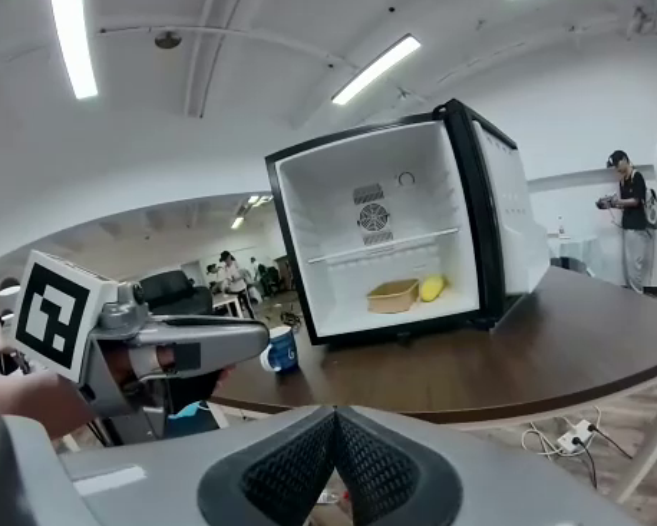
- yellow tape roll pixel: Not in this picture.
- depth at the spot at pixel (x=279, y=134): 334 cm.
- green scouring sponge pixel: No green scouring sponge in this image.
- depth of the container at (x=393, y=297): 50 cm.
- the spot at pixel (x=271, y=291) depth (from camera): 452 cm.
